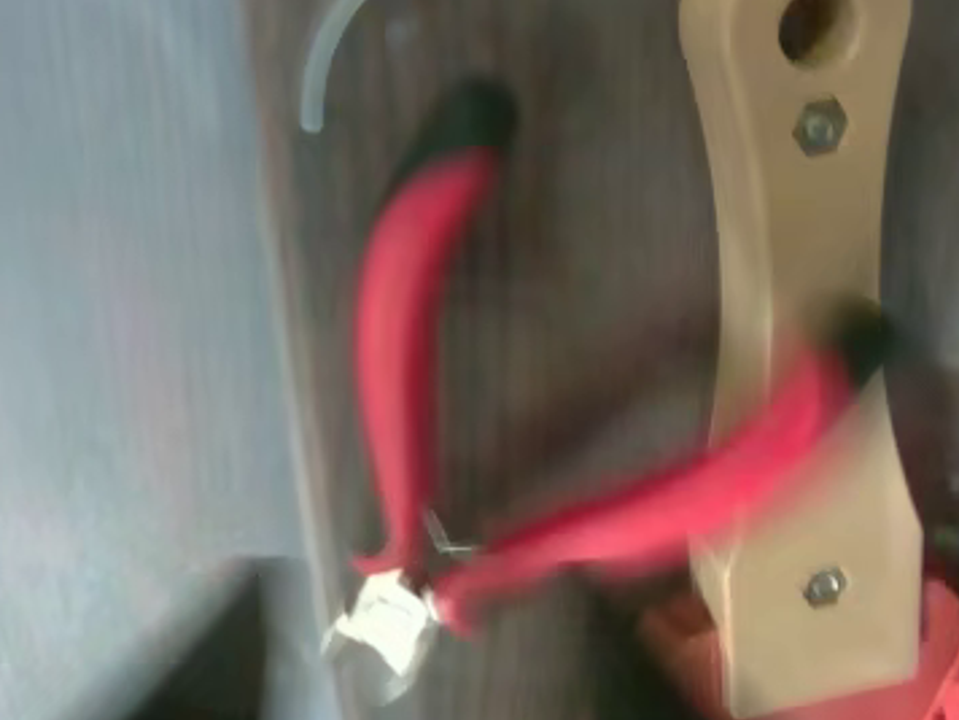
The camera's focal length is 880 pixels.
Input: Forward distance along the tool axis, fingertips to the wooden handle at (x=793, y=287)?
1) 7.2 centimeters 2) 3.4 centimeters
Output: 2)
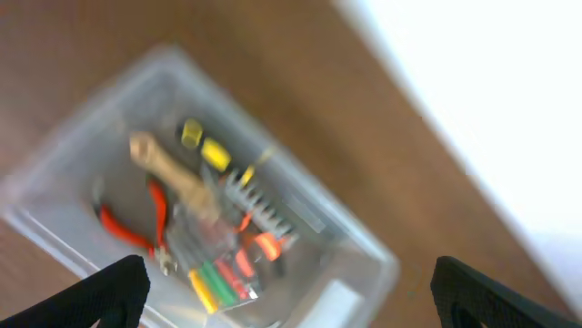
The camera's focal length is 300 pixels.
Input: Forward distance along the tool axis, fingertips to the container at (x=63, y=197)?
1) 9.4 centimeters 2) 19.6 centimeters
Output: 2)
